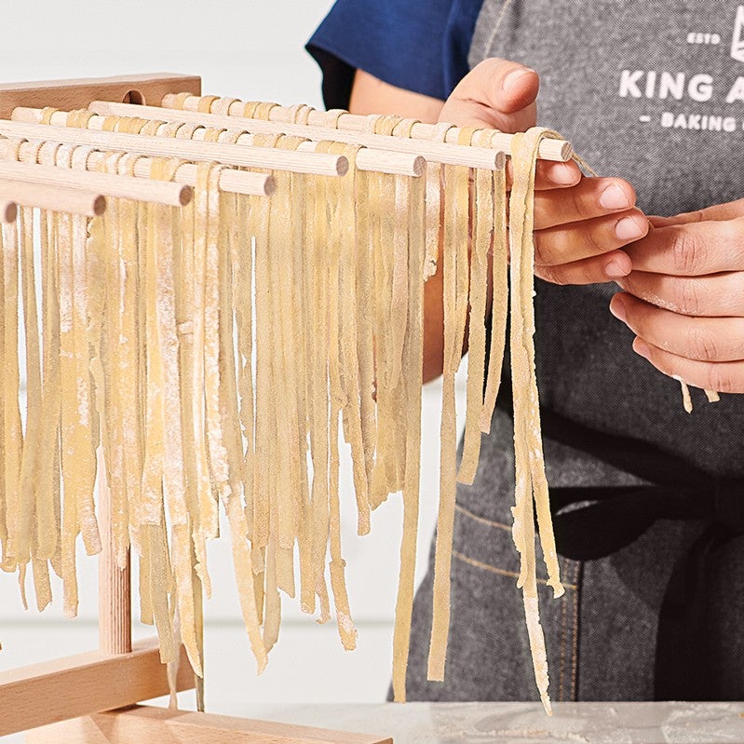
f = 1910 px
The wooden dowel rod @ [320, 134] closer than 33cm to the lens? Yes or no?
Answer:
no
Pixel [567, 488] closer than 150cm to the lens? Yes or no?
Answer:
yes
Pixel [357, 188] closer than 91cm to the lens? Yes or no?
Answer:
yes
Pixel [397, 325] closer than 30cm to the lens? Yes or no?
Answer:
no
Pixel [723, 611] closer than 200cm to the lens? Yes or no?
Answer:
yes
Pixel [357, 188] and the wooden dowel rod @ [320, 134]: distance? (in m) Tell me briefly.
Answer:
The wooden dowel rod @ [320, 134] lies at a distance from pixel [357, 188] of about 0.026m.
